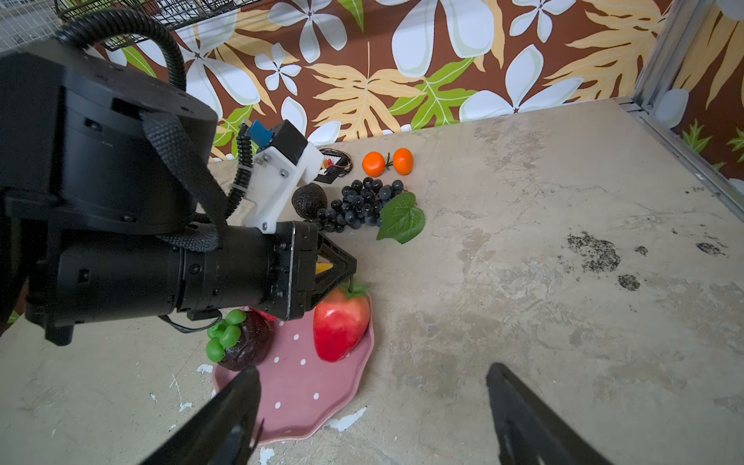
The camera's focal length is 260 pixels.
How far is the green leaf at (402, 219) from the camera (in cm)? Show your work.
True span ≈ 7.1 cm
Edges: (399, 242), (406, 192)
Apparent span = √((406 - 399)² + (242 - 192)²) = 50 px
Distance = focal length × true span / apparent span = 260 × 7.1 / 50 = 36.9 cm
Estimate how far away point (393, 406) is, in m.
0.260
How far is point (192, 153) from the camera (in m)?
0.118
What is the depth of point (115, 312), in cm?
13.4
